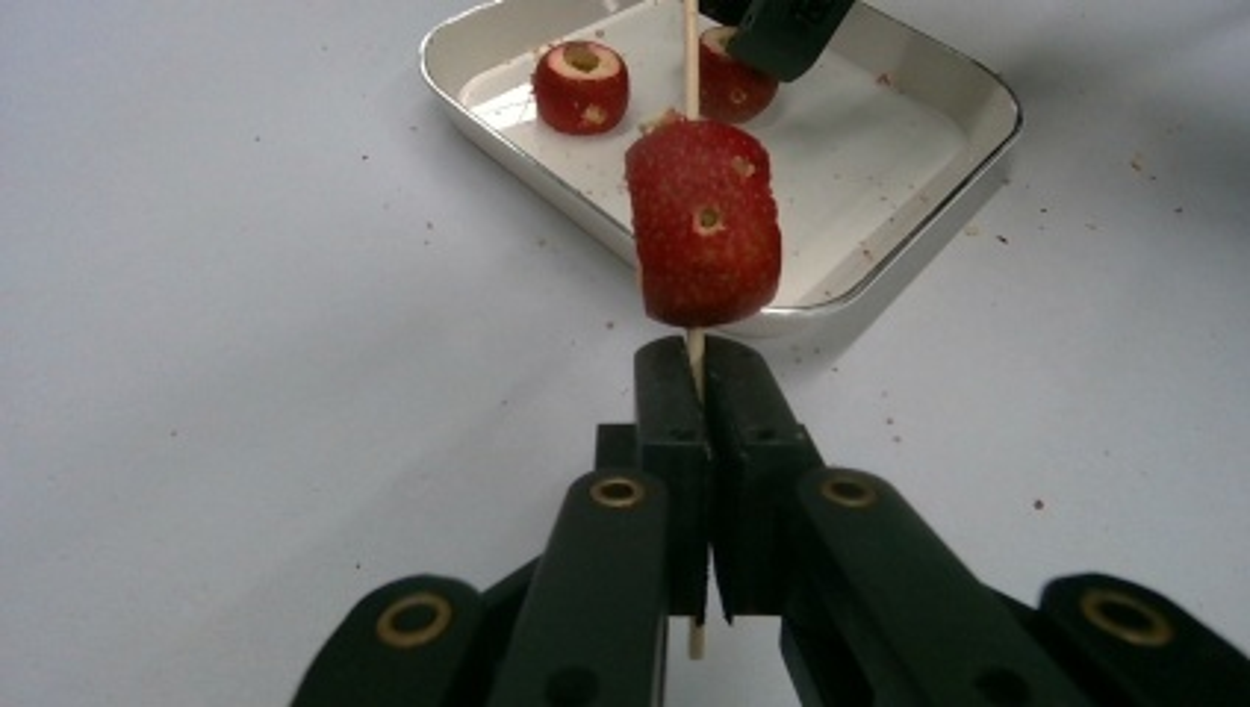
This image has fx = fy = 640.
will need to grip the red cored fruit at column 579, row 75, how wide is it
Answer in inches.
1.1 inches
